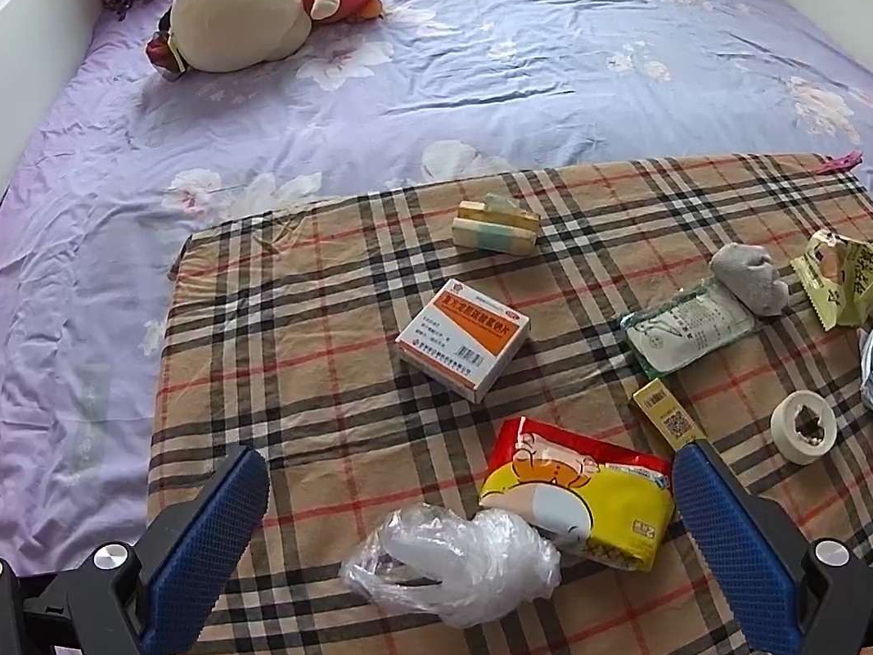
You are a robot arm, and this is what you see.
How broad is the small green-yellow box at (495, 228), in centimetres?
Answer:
3.3 centimetres
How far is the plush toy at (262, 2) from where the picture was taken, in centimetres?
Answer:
78.6 centimetres
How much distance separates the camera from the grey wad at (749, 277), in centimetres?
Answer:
26.2 centimetres
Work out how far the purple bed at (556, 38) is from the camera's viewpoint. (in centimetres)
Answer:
94.7 centimetres
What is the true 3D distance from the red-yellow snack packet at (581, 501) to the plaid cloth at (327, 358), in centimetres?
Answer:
14.9 centimetres
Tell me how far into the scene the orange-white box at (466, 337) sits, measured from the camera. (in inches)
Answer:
9.8 inches
